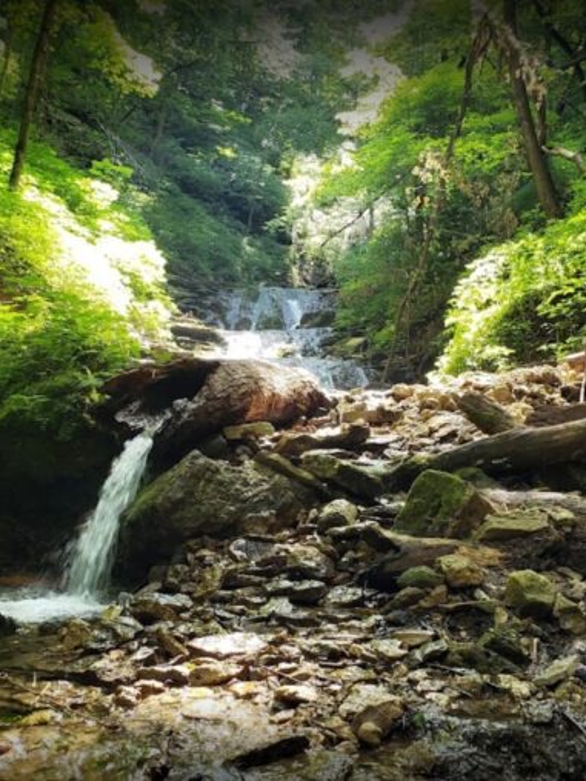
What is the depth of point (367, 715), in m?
2.60
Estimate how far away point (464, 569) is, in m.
3.85
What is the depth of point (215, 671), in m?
3.09
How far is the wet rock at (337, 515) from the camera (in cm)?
507.0
